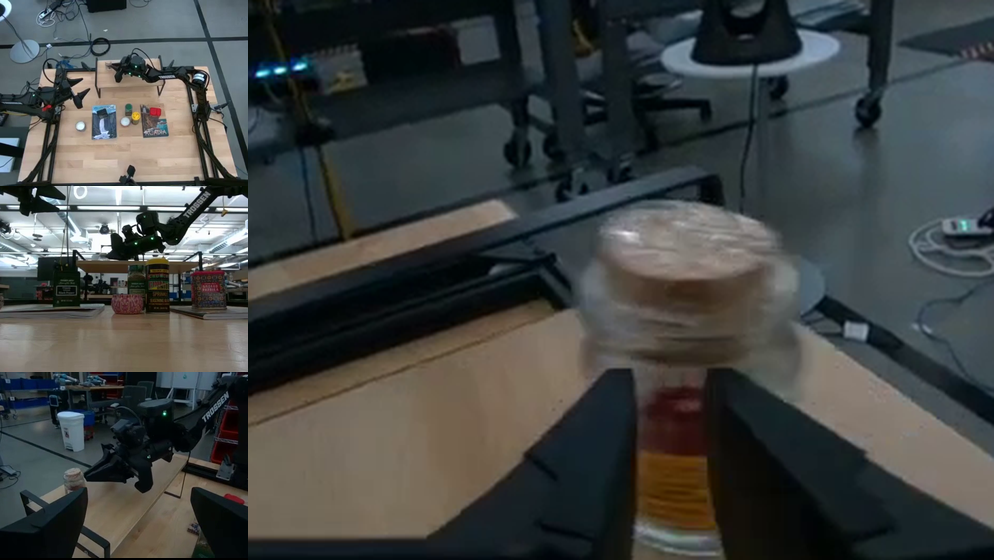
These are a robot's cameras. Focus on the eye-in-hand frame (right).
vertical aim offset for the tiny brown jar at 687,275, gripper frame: 2.0 cm up
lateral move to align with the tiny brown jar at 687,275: 0.2 cm to the right
